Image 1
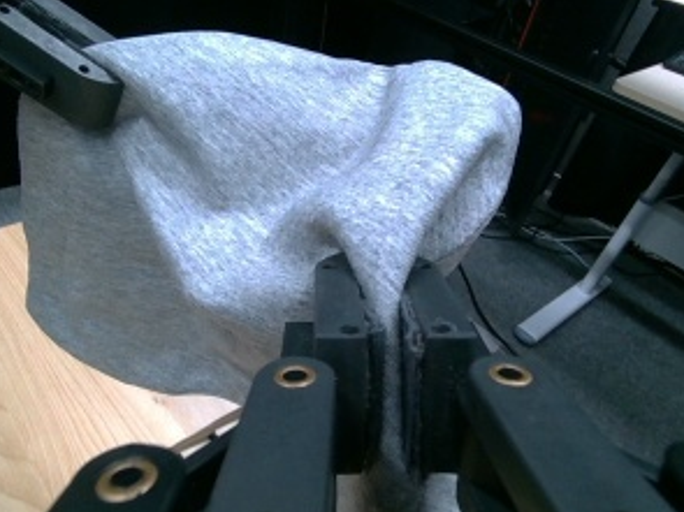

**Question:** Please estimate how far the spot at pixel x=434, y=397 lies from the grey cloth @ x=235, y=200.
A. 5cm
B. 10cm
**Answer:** B

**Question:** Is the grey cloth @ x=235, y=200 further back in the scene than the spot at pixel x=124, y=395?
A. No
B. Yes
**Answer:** A

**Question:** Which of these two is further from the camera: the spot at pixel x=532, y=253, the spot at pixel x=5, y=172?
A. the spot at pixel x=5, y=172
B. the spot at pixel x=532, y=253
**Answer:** B

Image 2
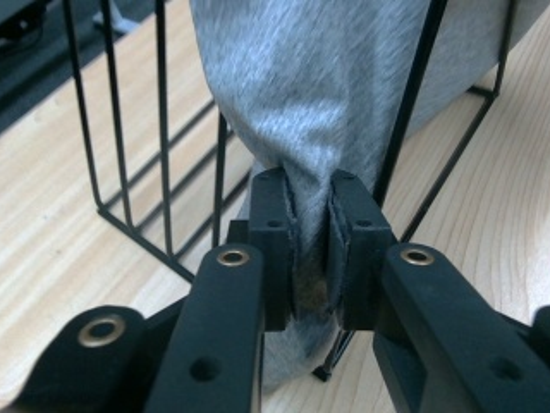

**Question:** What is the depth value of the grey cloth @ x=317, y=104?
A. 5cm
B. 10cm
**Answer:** B

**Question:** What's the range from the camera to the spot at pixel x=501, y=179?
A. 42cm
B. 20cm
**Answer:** B

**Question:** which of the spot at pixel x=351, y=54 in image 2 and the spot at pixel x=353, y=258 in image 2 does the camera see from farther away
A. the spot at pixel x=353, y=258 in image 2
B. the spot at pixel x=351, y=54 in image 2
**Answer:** B

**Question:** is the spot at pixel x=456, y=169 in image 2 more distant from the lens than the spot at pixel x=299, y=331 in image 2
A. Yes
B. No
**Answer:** A

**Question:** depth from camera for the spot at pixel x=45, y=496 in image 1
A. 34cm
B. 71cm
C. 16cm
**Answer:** A

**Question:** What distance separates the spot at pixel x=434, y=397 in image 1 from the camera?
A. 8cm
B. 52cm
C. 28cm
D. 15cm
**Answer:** A

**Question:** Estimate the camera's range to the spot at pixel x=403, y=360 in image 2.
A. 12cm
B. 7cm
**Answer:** B

